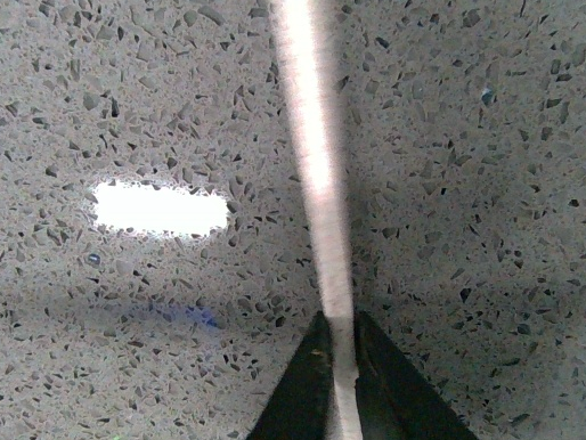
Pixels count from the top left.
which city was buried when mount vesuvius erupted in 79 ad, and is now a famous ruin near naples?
that was pompeii, which was buried in ash and pumice.
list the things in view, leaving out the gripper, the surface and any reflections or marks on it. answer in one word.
stick
is the camera less than 0.2 m away from the point at 309,128
Yep
Please determine whether pixel 324,384 is closer to the camera than pixel 253,230.
Yep
Pixel 17,375 vs pixel 415,431: is the first one nearer the camera?
Nope
How far from pixel 68,328 is the point at 309,128 in metres?
0.074 m
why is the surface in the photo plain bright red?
it isn't red, it's a grey surface with darker speckles.
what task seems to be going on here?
the dark gripper seems to be picking up or holding a long pale stick over a speckled surface.
